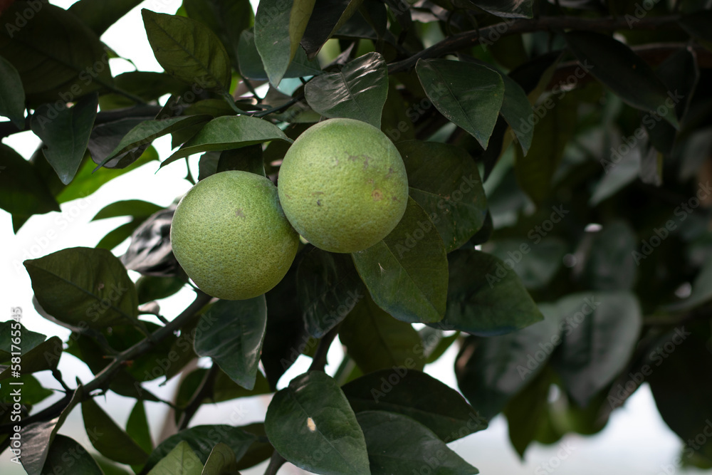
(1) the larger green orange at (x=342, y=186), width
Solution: Around 65 mm
